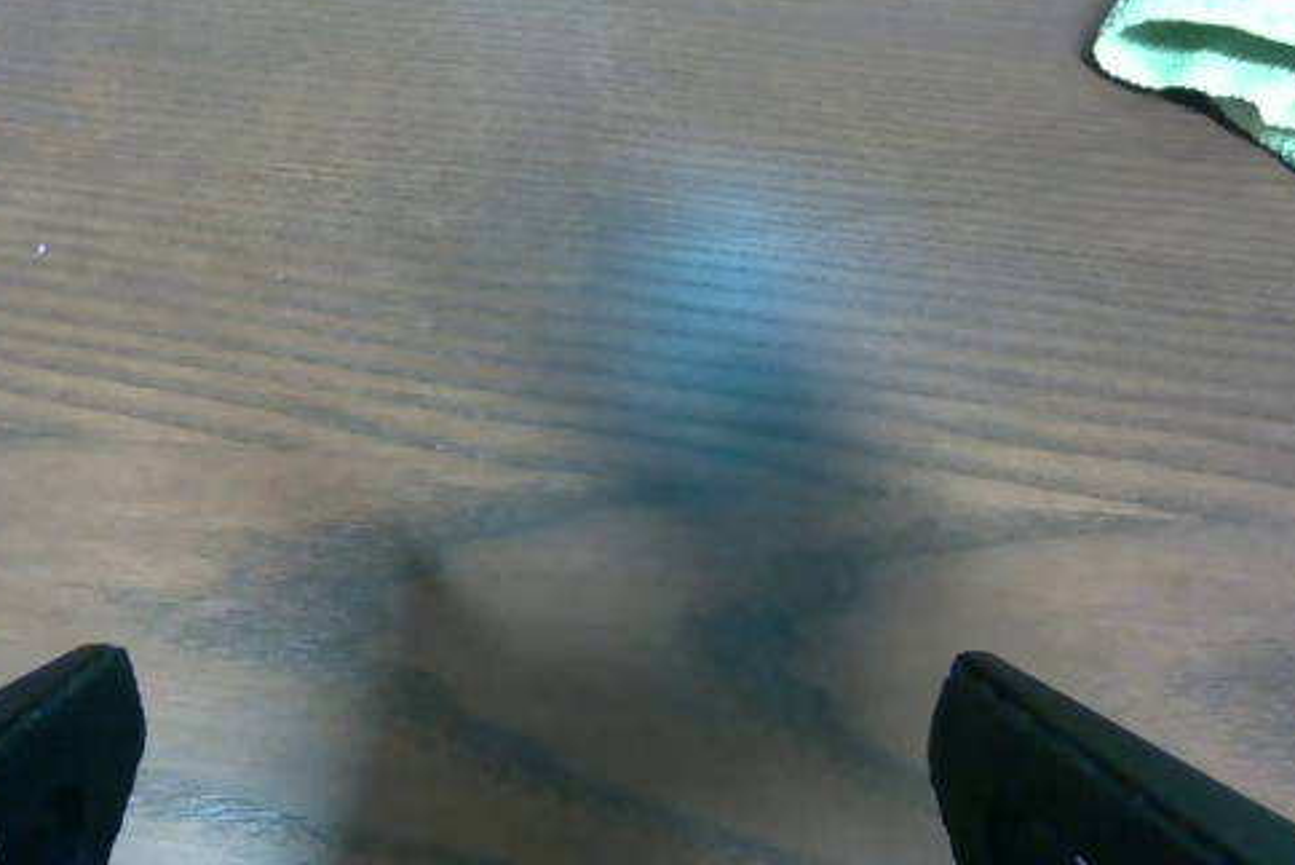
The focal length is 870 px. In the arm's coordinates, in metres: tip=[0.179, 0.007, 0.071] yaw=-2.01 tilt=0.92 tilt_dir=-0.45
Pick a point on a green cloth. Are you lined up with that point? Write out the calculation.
Green cloth: at (1245, 17)
Going straight down, the gripper lands at: (517, 747)
Gap right in the image ≈ 0.183 m
Gap up in the image ≈ 0.170 m
Image right, in the arm's axes = (cos(yaw), sin(yaw)) = (cos(-2.01), sin(-2.01)) = (-0.425, -0.905)
Image up, in the arm's axes = (-sin(yaw), cos(yaw)) = (0.905, -0.425)
Move = gap right × image right + gap up × image up = 0.183 × (-0.425, -0.905) + 0.170 × (0.905, -0.425) = (0.076, -0.238) m
New position = tip + move = (0.179, 0.007) + (0.076, -0.238) = (0.255, -0.231) m
Distance to move = √(0.076² + (-0.238)²) = 0.250 m
Lined up (within 0.02 m)? 0.250 ≥ 0.02, so no
